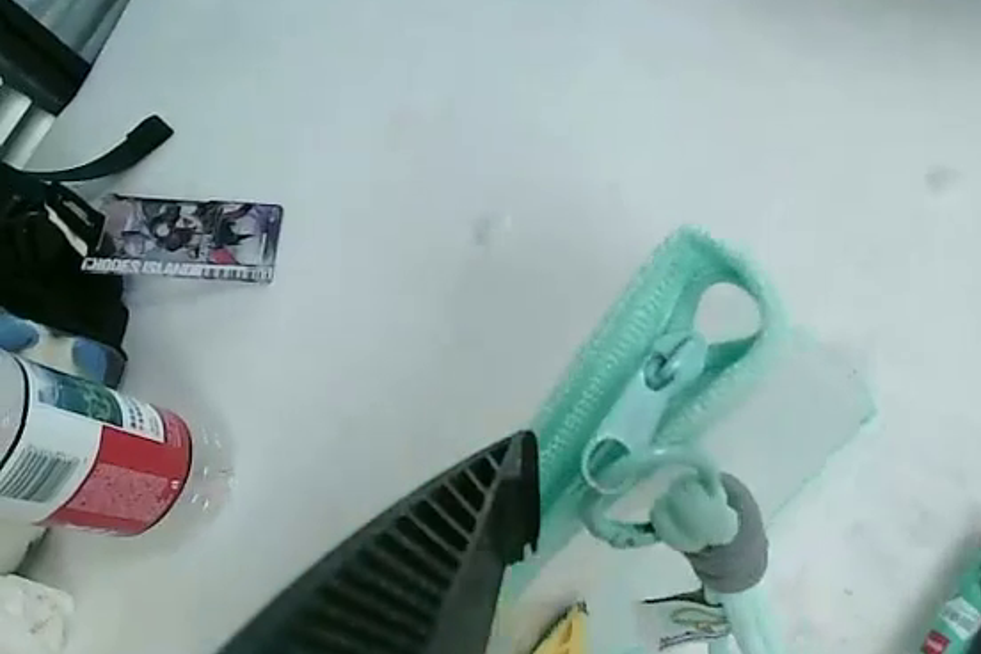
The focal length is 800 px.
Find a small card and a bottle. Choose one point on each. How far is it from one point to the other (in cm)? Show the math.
Small card: at (187, 237), depth ≈ 45.1 cm
Bottle: at (89, 450), depth ≈ 33.0 cm
Gap in the image plane ≈ 10.3 cm
Depth gap = 45.1 − 33.0 = 12.1 cm
Total distance = √(gap in the image plane² + depth gap²) = √(10.3² + 12.1²) = 15.9 cm
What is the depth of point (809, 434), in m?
0.338
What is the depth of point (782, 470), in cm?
33.6
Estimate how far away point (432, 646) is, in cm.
9.2
